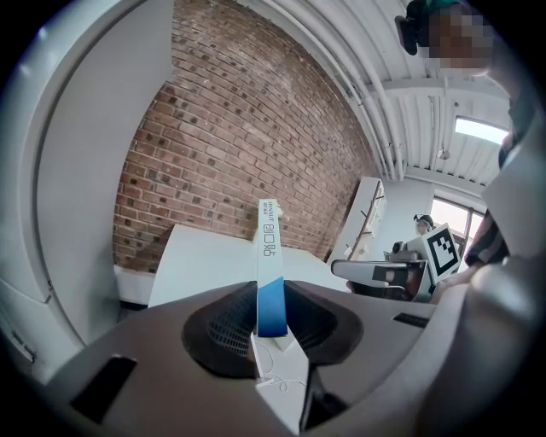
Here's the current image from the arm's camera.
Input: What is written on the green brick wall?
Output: The brick wall is reddish-brown, not green, and no writing is visible on it.
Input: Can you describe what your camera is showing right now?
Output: A slim white and blue box is upright between dark gripper fingers, with a white surface, a brick wall, and a person at the right edge in a room with a white ceiling.
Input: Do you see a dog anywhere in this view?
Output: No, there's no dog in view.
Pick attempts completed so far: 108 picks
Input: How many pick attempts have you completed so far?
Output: I have completed 108 picks so far.
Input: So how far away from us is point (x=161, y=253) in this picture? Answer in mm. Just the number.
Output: 647
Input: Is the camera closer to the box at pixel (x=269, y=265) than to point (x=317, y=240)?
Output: yes
